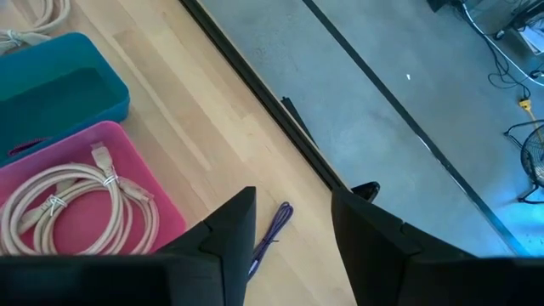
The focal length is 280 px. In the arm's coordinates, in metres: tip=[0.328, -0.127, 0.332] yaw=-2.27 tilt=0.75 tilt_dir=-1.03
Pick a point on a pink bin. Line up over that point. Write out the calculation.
Pink bin: at (82, 221)
Where the gripper would land: (212, 235)
Error right in the image: about -0.177 m
Error up in the image: about 0.015 m
Image right, in the arm's axes = (cos(yaw), sin(yaw)) = (cos(-2.27), sin(-2.27)) = (-0.644, -0.765)
Image up, in the arm's axes = (-sin(yaw), cos(yaw)) = (0.765, -0.644)
Move = error right * image right + error up * image up = -0.177 * (-0.644, -0.765) + 0.015 * (0.765, -0.644) = (0.125, 0.126) m
Target = tip + move = (0.328, -0.127) + (0.125, 0.126) = (0.453, -0.001) m
Length of the move = sqrt(0.125^2 + 0.126^2) = 0.177 m
Lined up before the move (within 0.02 m)? 0.177 >= 0.02, so no
